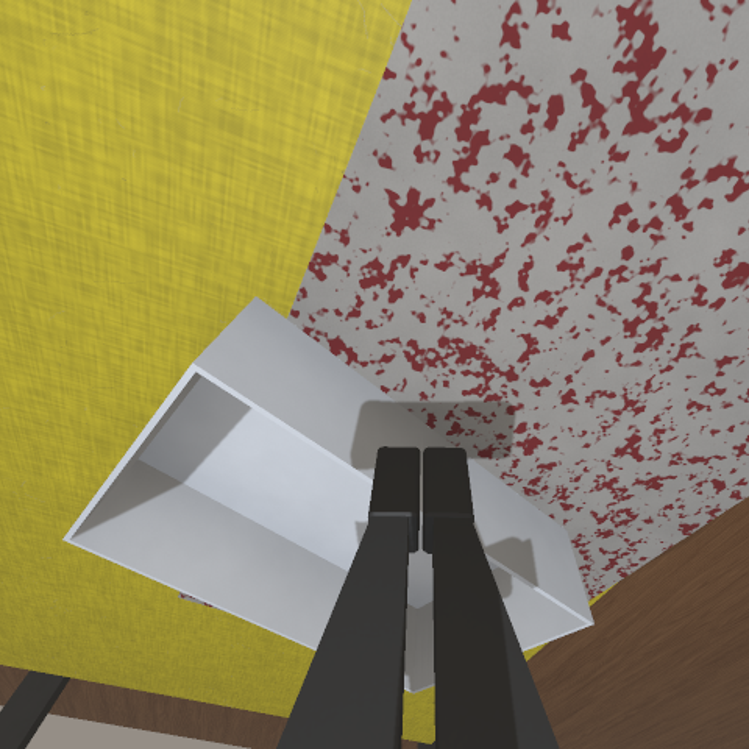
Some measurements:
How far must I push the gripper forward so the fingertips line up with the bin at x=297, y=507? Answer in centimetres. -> 10.6
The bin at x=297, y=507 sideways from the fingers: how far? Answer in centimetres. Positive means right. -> -7.9
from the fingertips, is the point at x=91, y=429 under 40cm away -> yes
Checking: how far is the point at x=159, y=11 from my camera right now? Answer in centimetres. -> 13.5
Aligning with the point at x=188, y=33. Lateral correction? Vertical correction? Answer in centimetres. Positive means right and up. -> -7.9, 9.4
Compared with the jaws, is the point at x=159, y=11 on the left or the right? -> left
